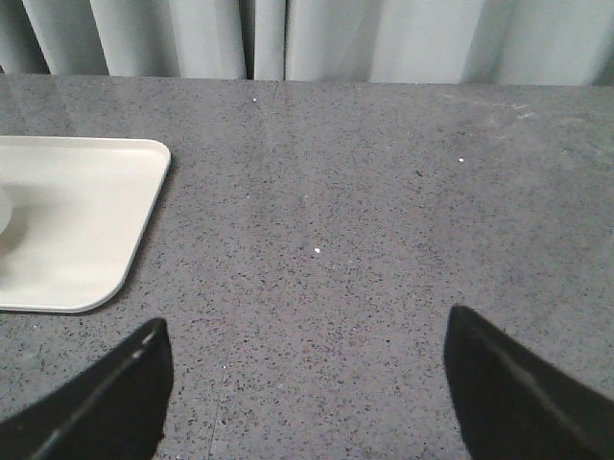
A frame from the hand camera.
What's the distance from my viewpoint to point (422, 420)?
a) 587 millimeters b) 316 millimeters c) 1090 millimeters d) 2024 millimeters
b
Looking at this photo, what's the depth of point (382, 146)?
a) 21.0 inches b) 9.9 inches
a
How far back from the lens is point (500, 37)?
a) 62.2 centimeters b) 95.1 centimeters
a
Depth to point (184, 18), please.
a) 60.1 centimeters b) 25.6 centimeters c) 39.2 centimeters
a
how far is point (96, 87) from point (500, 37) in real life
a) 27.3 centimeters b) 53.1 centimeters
b
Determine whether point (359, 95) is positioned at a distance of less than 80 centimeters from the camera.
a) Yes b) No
a
